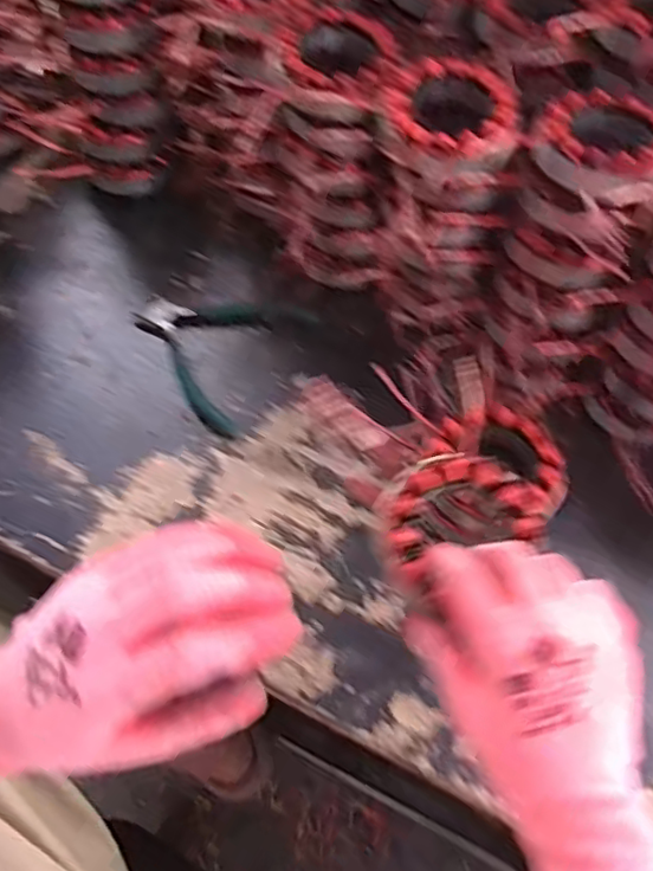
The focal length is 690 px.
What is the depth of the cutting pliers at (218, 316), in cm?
57.2
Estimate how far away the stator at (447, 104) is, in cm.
45.5
